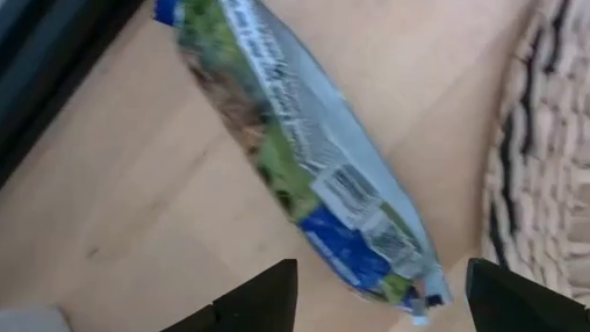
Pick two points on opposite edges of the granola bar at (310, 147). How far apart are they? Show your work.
True span ~ 3.6 cm
Edges: (262, 179), (354, 118)
Span in pixels = sqrt((354 - 262)**2 + (179 - 118)**2) = 110 px
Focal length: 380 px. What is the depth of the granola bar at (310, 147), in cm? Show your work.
Distance = focal length * true span / span in pixels = 380 * 3.6 / 110 = 12.4 cm
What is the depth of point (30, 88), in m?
0.121
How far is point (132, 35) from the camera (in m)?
0.131
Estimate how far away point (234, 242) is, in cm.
14.0
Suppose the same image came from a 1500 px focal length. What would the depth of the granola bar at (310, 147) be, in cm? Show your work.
Distance = focal length * true span / span in pixels = 1500 * 3.6 / 110 = 49.1 cm
